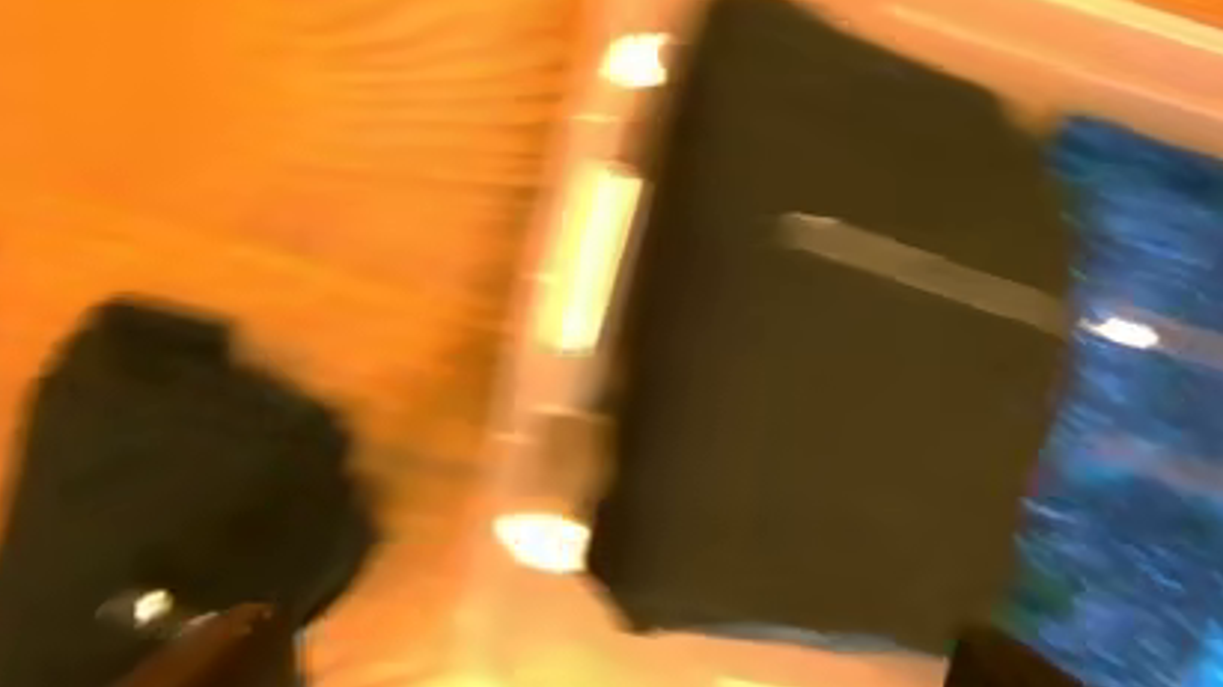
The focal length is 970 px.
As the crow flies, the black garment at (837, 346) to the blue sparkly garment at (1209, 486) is 0.15 m.
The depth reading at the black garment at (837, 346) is 0.32 m.
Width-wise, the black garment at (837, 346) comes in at 0.15 m.
